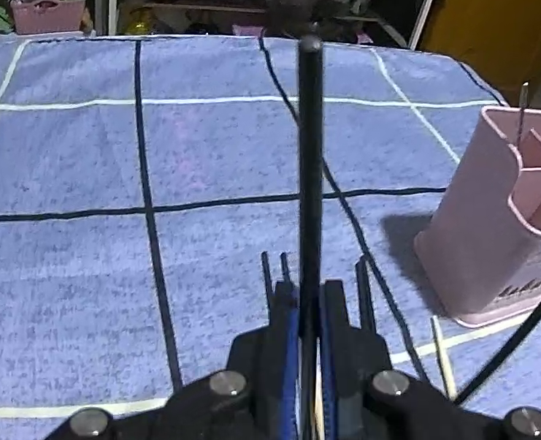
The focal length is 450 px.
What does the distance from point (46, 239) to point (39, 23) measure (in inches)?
39.50

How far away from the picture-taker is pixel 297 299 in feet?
0.369

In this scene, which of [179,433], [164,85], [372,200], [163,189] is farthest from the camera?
[164,85]

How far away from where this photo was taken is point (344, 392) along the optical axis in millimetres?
80

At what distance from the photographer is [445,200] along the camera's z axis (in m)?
0.327

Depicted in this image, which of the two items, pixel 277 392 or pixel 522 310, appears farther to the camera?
pixel 522 310

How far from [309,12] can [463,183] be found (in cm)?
133.3

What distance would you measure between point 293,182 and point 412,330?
0.165m

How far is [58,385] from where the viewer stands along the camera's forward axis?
9.46 inches

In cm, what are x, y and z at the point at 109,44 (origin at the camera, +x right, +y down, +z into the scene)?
(-20.6, -21.5, 50.8)

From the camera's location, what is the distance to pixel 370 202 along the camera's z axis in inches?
15.38

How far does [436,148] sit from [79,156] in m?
0.375

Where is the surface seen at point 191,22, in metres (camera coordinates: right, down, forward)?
(-0.302, -0.720, 1.526)

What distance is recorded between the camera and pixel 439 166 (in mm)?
453

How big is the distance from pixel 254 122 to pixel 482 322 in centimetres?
28.8

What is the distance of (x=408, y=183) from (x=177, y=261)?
236mm

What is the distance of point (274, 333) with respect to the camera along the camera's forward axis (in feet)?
0.320

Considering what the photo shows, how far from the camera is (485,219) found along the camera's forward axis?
0.927 feet

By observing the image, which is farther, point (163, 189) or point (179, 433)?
point (163, 189)

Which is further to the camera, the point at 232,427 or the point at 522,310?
the point at 522,310

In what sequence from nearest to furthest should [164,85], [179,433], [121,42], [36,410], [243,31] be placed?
[179,433] < [36,410] < [164,85] < [121,42] < [243,31]

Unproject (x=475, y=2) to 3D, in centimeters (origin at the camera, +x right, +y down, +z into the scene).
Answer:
(76.9, -81.2, 142.1)

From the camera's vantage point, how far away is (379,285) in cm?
33.5
